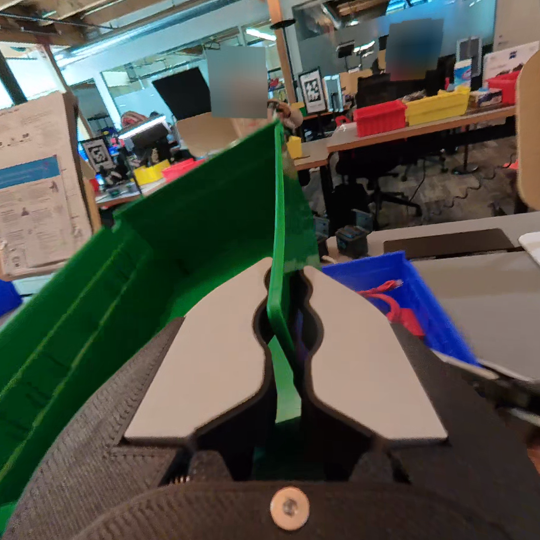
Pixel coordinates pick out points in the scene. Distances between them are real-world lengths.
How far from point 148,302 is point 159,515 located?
314mm

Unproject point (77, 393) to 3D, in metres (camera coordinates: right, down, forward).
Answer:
(-0.139, 0.092, 0.245)

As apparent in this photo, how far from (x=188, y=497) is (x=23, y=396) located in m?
0.224

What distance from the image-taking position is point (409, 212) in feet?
8.641

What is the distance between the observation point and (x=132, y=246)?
0.361 metres

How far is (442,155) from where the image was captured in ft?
12.080

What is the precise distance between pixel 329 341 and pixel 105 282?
28.1 centimetres

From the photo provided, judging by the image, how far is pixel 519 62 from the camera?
1.798m

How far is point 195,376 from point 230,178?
0.293m

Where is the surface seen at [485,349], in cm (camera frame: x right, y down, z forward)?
(30.4, 11.3, 42.4)

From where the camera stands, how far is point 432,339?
0.381 m

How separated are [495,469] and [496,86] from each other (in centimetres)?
222.6

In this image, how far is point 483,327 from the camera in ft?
1.500

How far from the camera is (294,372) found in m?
0.113

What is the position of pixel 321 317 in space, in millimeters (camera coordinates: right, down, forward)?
(16, 14, 94)

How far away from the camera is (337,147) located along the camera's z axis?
177.8cm

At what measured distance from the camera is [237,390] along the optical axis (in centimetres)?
7.3
